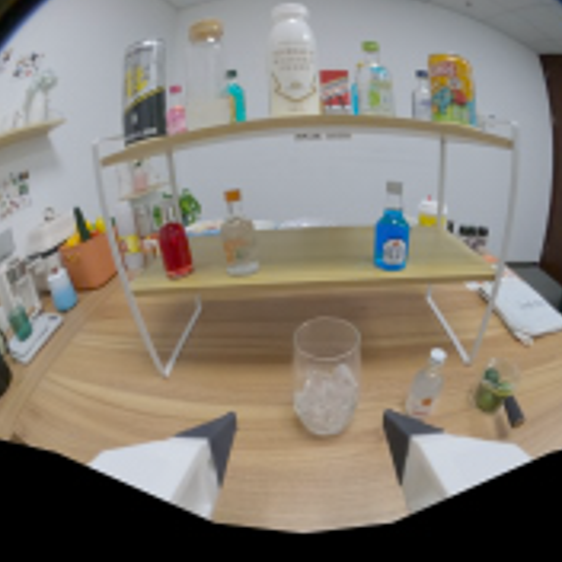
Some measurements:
[request] Any shelf bottles in view? True or false?
[reply] True.
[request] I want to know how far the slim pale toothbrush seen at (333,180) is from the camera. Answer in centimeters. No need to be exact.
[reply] Slim pale toothbrush not visible.
